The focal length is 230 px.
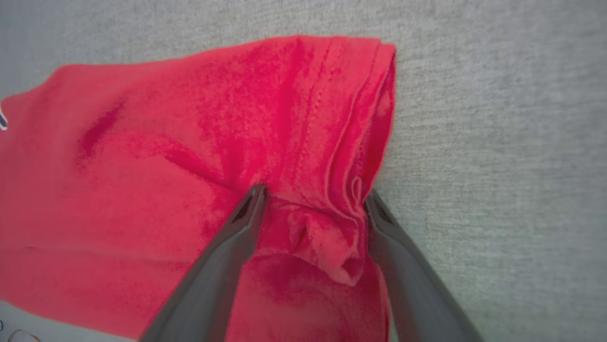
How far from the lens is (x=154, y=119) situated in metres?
0.114

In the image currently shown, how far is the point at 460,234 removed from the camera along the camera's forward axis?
0.277 ft

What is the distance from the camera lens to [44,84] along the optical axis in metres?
0.136

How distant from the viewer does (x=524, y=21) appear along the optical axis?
72 mm

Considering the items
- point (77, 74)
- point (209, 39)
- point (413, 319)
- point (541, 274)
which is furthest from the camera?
point (77, 74)

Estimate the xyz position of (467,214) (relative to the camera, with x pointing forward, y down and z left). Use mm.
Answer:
(83, 16, -59)

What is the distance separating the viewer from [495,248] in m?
0.081

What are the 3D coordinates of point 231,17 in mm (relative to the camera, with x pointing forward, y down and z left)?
(98, -65, 30)

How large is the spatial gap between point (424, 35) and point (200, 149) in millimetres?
103

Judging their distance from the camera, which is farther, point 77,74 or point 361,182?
point 77,74

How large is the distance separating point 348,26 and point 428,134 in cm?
5.0

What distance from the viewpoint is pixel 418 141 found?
0.277 feet

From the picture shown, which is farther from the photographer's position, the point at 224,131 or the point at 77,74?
the point at 77,74

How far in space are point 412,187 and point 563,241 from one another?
2.05 inches

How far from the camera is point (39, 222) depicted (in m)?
0.143

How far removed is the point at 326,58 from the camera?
0.090 meters

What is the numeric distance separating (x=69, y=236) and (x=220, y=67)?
14.4 cm

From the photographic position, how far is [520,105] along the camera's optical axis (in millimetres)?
74

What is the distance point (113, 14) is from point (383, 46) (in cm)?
13.6

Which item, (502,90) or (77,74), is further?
(77,74)

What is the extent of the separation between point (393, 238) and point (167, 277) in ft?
0.390

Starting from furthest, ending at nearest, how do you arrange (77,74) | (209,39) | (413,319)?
(77,74) → (209,39) → (413,319)

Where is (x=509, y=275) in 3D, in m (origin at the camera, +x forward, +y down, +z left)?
(0.081, 0.038, -0.075)
